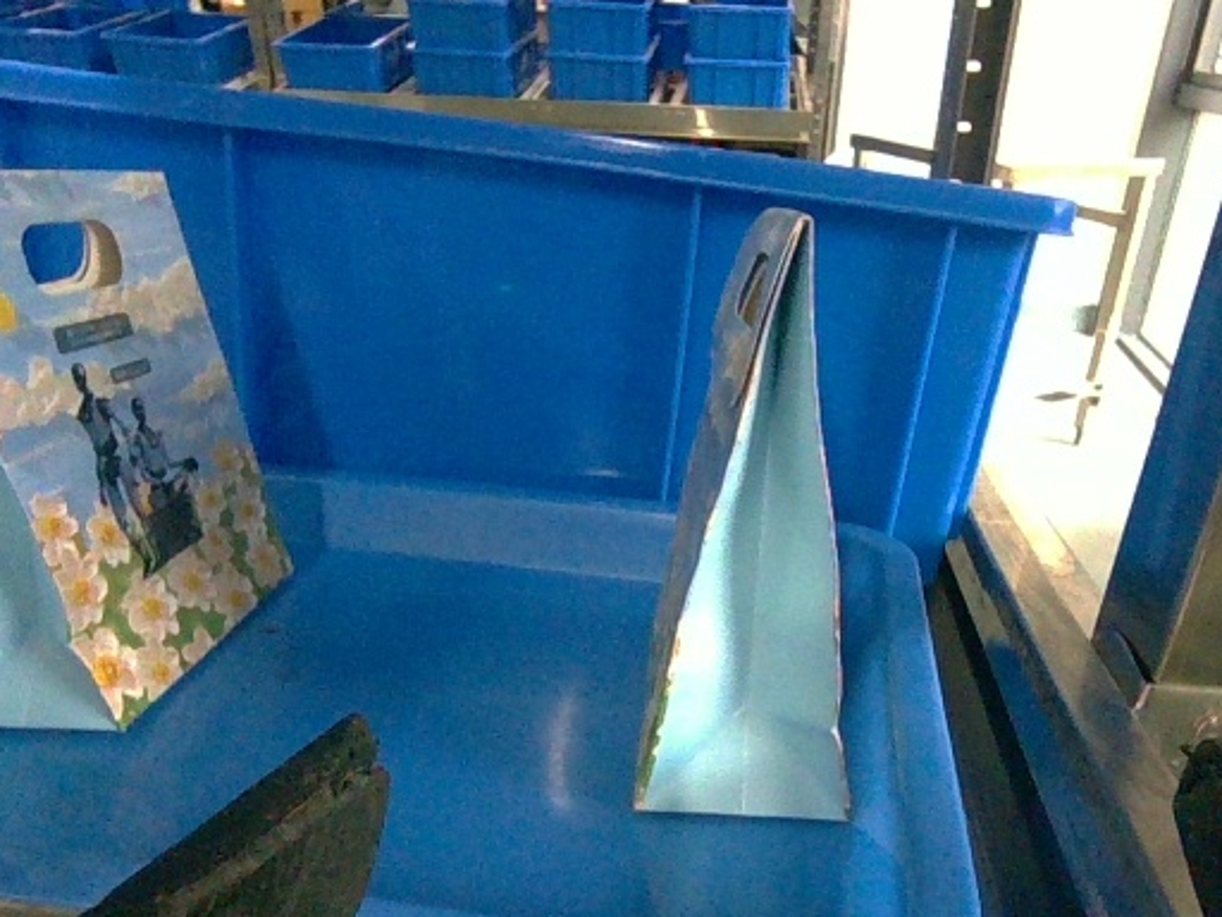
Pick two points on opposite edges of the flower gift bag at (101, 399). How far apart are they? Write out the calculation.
True size ≈ 17.4 cm
Opposite edges: (101, 175), (101, 727)
Apparent size = 727 − 175 = 552 px
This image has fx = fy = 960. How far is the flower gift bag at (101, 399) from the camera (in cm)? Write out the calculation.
Depth = focal length × true size ÷ apparent size = 960 × 17.4 ÷ 552 = 30.3 cm
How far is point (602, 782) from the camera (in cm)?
28.4
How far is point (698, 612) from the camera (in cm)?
24.1
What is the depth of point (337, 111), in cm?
37.0
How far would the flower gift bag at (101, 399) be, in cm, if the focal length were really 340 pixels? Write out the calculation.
Depth = focal length × true size ÷ apparent size = 340 × 17.4 ÷ 552 = 10.7 cm
